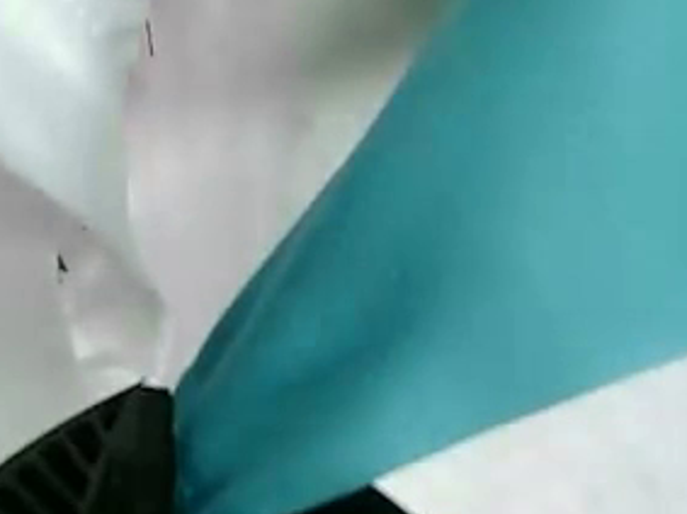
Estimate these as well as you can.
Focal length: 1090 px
Q1. What distance is the point at (129, 18) from the camera at in cm? Number only.
A1. 14.8

Q2. how far away is the point at (37, 98) from the camera in this shot
[cm] Number only.
A2. 13.3

Q3. Tell me if the point at (37, 464) is beyond 7 cm from the camera. Answer yes or no.
A3. yes

Q4. Is distance camera to the point at (86, 287) smaller than 30 cm? Answer yes or no.
A4. yes

Q5. Find the distance between the point at (285, 139) and the camera. [cm] Number only.
A5. 18.3

Q6. How far from the camera would you say the point at (435, 15) is in cm? Number only.
A6. 17.8

Q7. Camera distance of the point at (8, 357) in cm? Number only.
A7. 15.2

